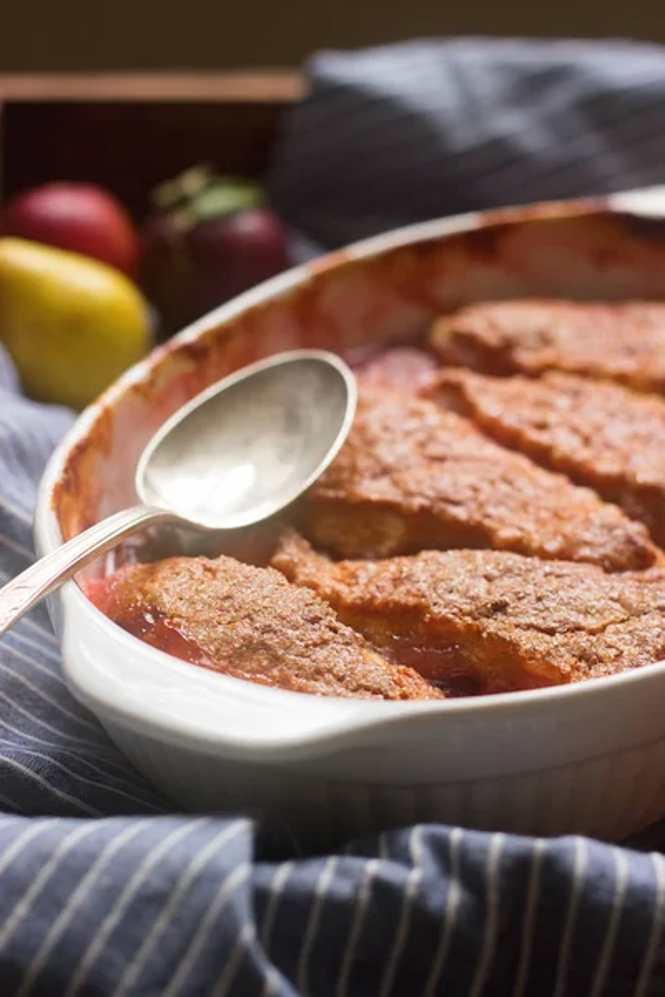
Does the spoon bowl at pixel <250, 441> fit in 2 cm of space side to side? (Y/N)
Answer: N
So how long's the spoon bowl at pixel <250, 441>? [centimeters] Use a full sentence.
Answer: The actual length of the spoon bowl at pixel <250, 441> is close to 6.3 cm.
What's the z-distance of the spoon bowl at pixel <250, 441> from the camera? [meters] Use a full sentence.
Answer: From where the picture was taken, the spoon bowl at pixel <250, 441> is about 0.517 m away.
